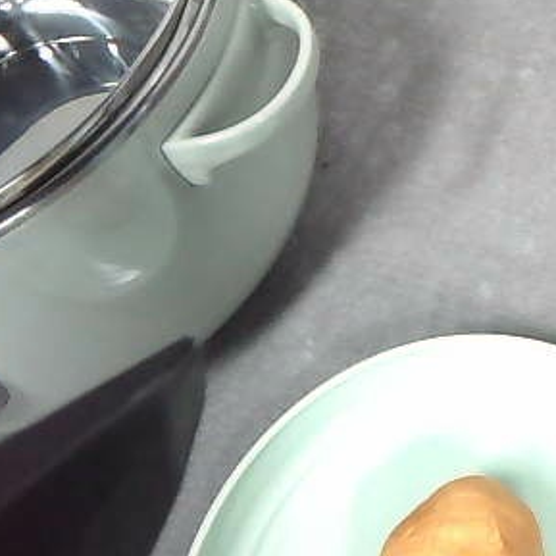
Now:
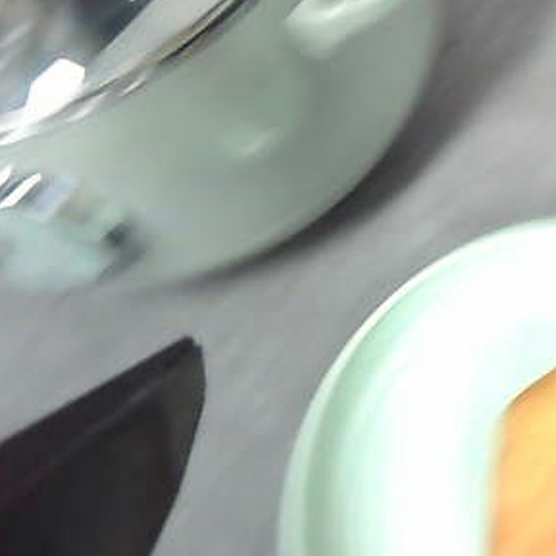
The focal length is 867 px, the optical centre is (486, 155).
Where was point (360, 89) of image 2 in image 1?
[236, 216]
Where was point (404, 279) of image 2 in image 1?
[288, 402]
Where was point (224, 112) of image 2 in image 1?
[91, 251]
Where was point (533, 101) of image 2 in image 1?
[414, 212]
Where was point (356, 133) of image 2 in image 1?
[234, 259]
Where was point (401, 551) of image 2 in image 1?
out of view
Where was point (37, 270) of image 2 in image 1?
out of view
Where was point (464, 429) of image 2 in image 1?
out of view
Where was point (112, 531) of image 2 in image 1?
on the gripper
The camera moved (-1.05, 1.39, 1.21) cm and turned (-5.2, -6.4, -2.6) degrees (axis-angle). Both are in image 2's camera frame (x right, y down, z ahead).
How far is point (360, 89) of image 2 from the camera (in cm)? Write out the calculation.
In image 1: (236, 216)
Lens distortion: small
Without the rotation = (236, 216) rotated by (5.2, 6.4, 2.6) degrees = (338, 128)
Shift in y = 128 - 89 = 39 px
Pixels from centre = 128 - 155 = -27 px
Depth = (focal length · move down - pixels from centre · move ahead) / shift = (867 · 1.39 - (-27) · 1.21) / 39 = (1205.13 - (-32.67)) / 39 = 1237.8 / 39 = 31.7 cm
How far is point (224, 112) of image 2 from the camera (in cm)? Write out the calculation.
In image 1: (91, 251)
Lens distortion: small
Without the rotation = (91, 251) rotated by (5.2, 6.4, 2.6) degrees = (202, 154)
Shift in y = 154 - 112 = 42 px
Pixels from centre = 154 - 155 = -1 px
Depth = (focal length · move down - pixels from centre · move ahead) / shift = (867 · 1.39 - (-1) · 1.21) / 42 = (1205.13 - (-1.21)) / 42 = 1206.34 / 42 = 28.7 cm
